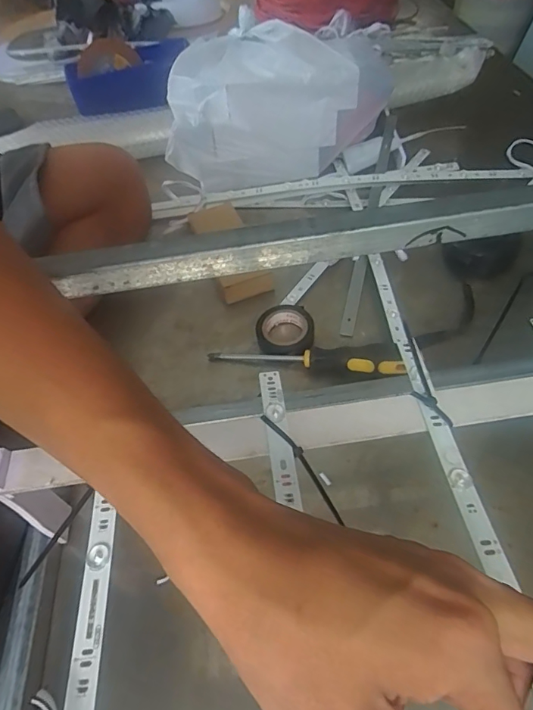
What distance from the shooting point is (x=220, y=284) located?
0.500 metres

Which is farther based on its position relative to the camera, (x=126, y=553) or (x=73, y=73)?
(x=73, y=73)

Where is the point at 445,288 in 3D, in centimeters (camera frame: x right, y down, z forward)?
(19.9, -7.4, 51.0)

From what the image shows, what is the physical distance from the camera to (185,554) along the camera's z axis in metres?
0.157

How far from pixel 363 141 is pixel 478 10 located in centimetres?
187.3

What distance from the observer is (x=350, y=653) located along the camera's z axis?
0.135 meters

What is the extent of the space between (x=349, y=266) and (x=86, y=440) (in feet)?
1.369

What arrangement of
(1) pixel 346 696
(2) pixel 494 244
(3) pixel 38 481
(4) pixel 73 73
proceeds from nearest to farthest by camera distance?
(1) pixel 346 696 → (3) pixel 38 481 → (2) pixel 494 244 → (4) pixel 73 73

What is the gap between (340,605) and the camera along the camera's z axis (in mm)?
142

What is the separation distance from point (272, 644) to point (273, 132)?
0.603 m

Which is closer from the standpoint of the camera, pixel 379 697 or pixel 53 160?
pixel 379 697

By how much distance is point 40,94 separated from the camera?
966 millimetres

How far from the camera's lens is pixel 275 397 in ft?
1.030

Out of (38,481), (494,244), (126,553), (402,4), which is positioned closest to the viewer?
(38,481)

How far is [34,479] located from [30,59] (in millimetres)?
1051

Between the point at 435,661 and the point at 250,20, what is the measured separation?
2.450 ft

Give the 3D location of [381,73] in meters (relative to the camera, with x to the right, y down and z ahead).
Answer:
(0.154, -0.376, 0.612)

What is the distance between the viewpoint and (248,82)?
561 millimetres

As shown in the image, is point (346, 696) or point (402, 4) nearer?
point (346, 696)

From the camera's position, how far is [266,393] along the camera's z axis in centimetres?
31.6

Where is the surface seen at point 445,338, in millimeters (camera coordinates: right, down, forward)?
(179, -16, 459)

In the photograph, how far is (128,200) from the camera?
524 mm

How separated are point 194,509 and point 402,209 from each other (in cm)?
21.1
